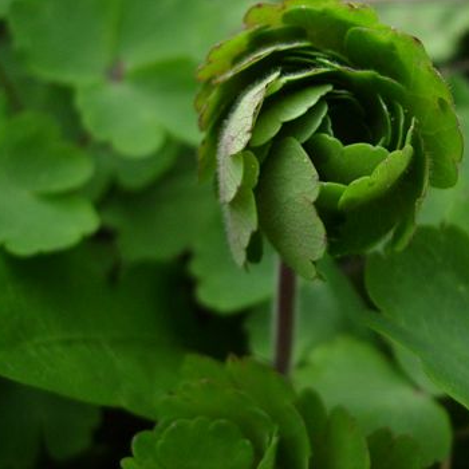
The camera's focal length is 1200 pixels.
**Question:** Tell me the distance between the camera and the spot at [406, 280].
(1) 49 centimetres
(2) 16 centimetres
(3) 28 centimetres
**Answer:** 2

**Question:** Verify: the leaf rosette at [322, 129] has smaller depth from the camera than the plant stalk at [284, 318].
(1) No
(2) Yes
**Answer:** 2

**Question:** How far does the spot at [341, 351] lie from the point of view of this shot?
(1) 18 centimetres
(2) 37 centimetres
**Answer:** 1

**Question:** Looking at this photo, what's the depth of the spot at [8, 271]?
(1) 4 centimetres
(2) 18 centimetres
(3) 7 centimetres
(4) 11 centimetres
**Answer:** 2

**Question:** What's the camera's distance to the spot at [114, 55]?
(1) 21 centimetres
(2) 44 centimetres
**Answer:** 1

